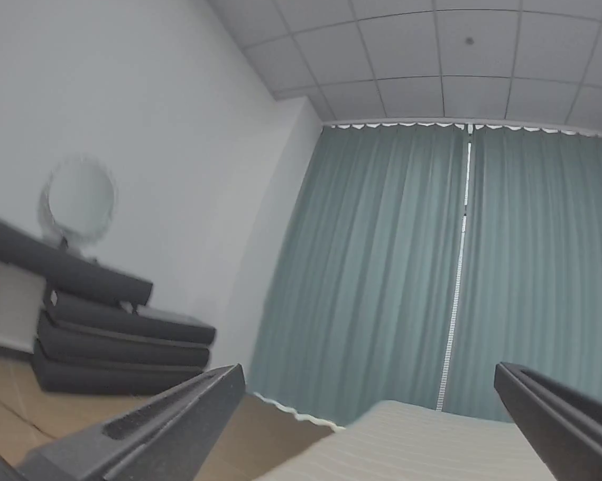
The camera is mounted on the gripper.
Operator: What's the z-distance of the spot at x=207, y=186 from the camera? Report lengths in m. Digits only.
Robot: 2.41
Operator: What's the z-distance of the spot at x=161, y=303 from the camera? Report lengths in m. Digits only.
Robot: 2.15
Operator: What's the z-distance of the spot at x=438, y=267 from the camera? Report lengths in m. Digits only.
Robot: 1.93
Operator: What's the z-distance of the spot at x=151, y=353 from the camera? Report lengths in m. Digits only.
Robot: 1.69
Operator: What's the z-distance of the spot at x=595, y=250 from the camera? Report lengths in m. Digits only.
Robot: 1.30
Operator: What's the z-distance of the spot at x=404, y=187 from the camera? Report lengths in m. Digits only.
Robot: 2.34
